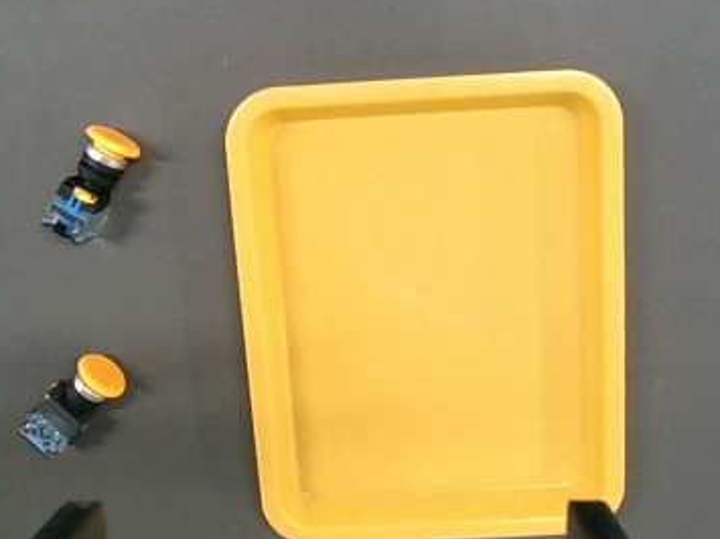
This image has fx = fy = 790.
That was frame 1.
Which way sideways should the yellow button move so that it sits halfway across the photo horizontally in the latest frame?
Right.
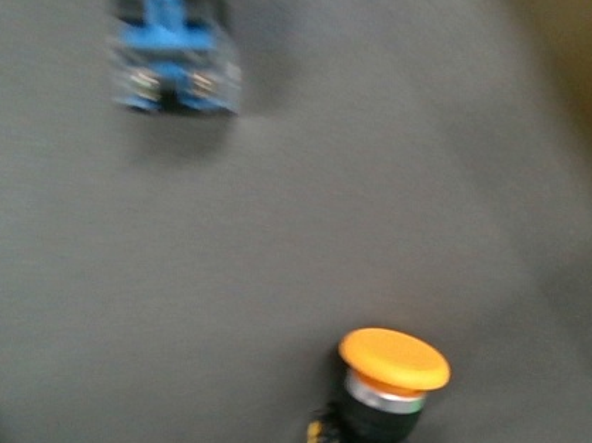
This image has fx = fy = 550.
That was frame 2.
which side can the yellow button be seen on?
Right.
